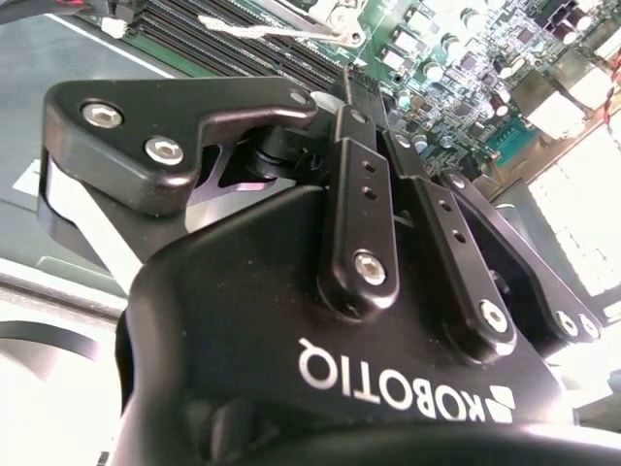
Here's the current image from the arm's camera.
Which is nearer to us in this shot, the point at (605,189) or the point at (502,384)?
the point at (502,384)
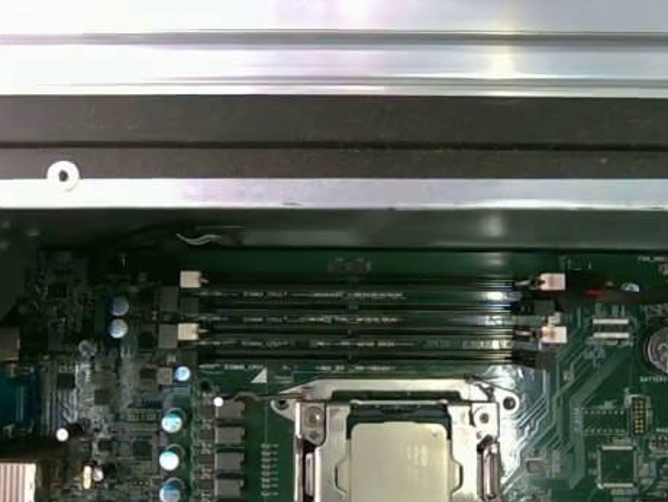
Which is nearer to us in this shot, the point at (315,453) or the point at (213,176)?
the point at (213,176)
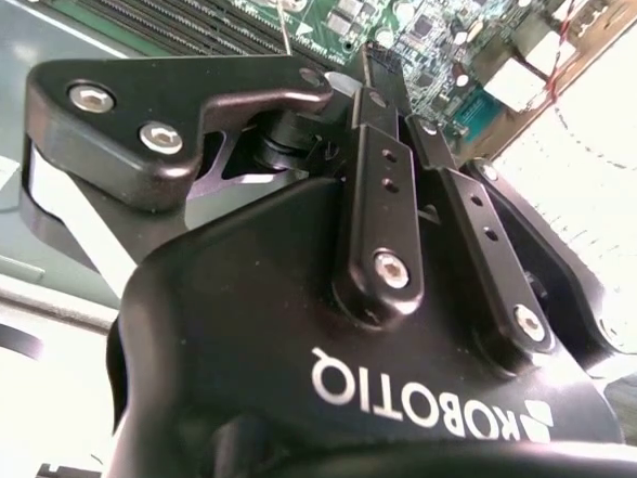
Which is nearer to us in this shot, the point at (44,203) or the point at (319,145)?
the point at (44,203)
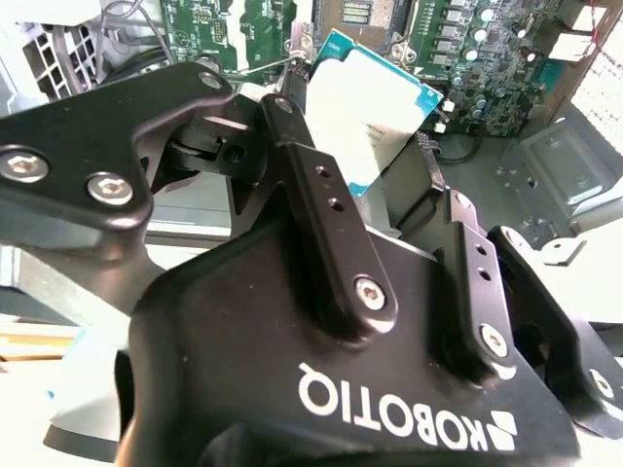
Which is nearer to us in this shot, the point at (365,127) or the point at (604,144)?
the point at (365,127)
